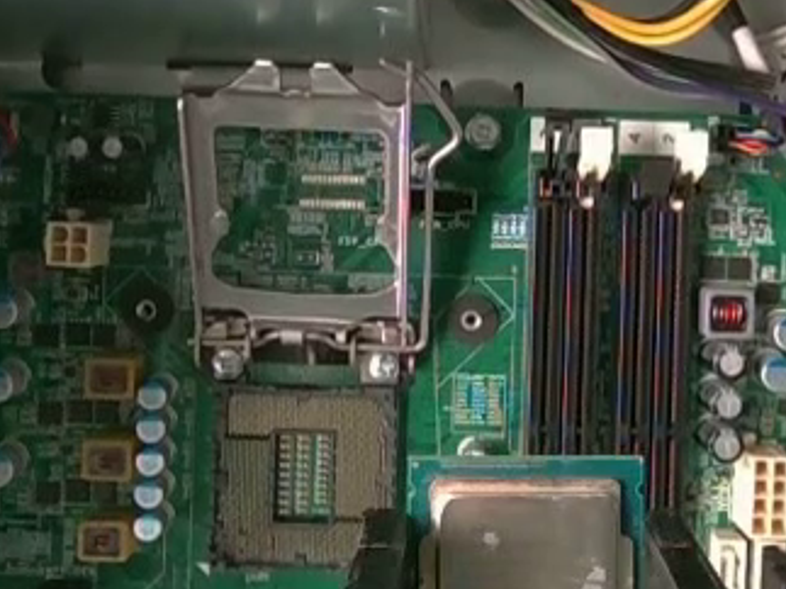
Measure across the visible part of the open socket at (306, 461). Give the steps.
True size ≈ 4.1 cm
Edge pixels: (304, 564), (308, 387)
Size in the image = √((308 − 304)² + (564 − 387)²) = 177 px
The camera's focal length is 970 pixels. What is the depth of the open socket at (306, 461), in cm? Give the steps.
Depth = focal length × true size / size in the image = 970 × 4.1 / 177 = 22.5 cm
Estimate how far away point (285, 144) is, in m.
0.223
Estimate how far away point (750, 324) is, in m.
0.217
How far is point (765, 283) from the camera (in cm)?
22.4
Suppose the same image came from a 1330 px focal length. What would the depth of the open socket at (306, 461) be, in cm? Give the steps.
Depth = focal length × true size / size in the image = 1330 × 4.1 / 177 = 30.8 cm
